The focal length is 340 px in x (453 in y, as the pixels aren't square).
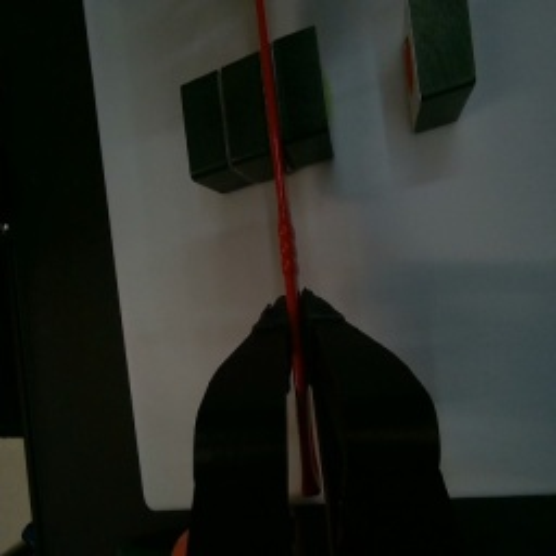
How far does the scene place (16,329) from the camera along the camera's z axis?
0.27 meters

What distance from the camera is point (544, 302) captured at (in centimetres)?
16.3

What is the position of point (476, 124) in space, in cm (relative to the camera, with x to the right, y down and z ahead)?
(10.0, -5.9, 17.1)

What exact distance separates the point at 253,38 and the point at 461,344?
17.9 cm

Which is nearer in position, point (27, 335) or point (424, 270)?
point (424, 270)

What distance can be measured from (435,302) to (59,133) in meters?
0.28

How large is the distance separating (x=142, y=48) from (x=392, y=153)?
0.18m

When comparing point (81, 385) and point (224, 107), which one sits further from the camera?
point (81, 385)

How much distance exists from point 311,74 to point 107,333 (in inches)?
7.65

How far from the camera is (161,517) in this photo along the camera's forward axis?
23.3 centimetres

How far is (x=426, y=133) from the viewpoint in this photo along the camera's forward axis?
17.9cm

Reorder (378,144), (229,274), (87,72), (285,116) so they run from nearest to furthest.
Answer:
(285,116)
(378,144)
(229,274)
(87,72)

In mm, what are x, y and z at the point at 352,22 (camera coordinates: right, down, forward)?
(41, -108, 189)

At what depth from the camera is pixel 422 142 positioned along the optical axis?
7.06 inches

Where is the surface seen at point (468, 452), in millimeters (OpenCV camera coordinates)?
(98, 68, 175)

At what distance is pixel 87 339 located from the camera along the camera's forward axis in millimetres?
252

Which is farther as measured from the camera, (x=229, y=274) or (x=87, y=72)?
(x=87, y=72)

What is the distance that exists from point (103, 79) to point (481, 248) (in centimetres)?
26.1

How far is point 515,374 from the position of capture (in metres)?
0.17

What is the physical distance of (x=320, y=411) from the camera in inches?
4.41

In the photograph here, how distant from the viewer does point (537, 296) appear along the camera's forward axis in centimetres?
16.4

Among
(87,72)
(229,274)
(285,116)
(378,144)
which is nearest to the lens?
(285,116)

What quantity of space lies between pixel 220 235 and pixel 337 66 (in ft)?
0.34
